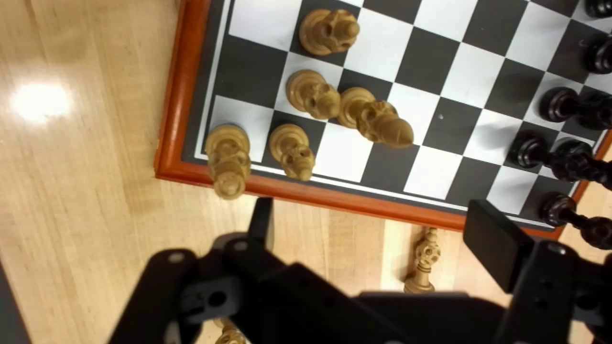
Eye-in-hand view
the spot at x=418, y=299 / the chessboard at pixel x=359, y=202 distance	19.7 centimeters
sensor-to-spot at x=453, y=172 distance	28.9 centimeters
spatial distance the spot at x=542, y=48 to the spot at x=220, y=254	28.4 centimeters
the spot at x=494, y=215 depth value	13.9 centimeters
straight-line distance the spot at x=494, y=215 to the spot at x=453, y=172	15.8 centimeters
